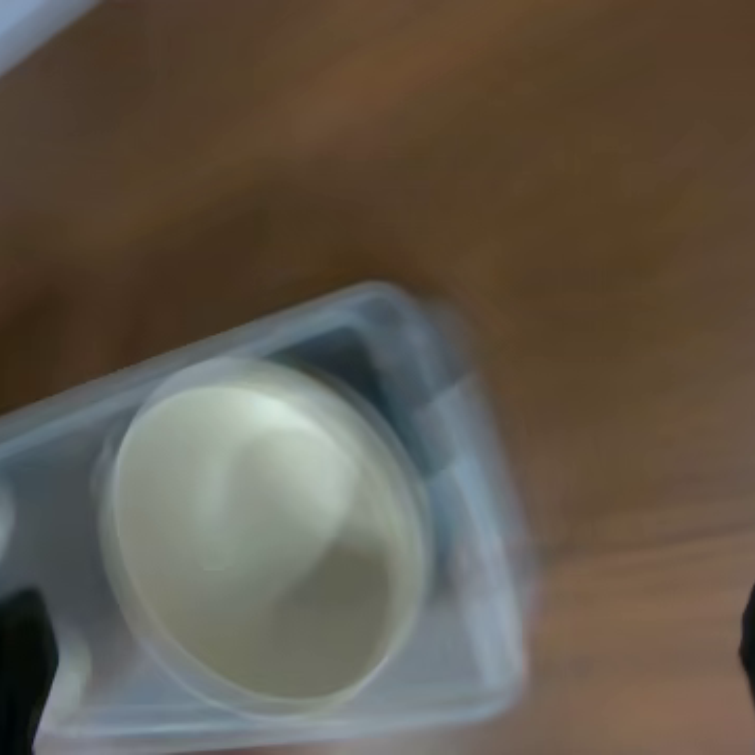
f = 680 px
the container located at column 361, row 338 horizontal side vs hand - Left
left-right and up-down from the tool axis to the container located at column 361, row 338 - Left: 1.4cm; down: 7.2cm
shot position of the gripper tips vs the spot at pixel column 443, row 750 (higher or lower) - Higher
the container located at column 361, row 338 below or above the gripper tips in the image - Above
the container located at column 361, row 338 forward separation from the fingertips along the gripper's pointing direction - 29.1cm
